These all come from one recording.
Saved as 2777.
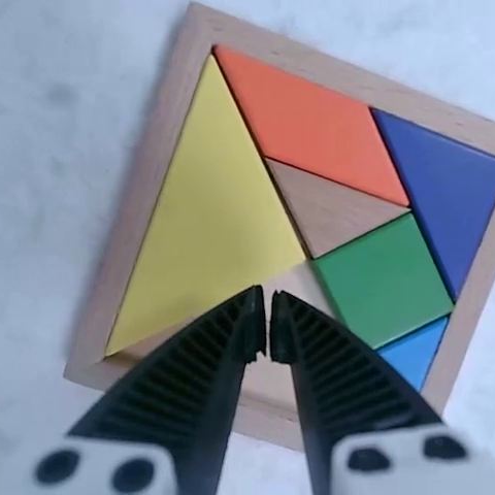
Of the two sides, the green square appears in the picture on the right.
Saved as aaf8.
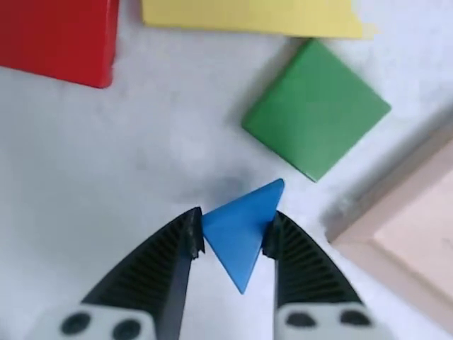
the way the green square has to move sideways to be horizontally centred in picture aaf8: left.
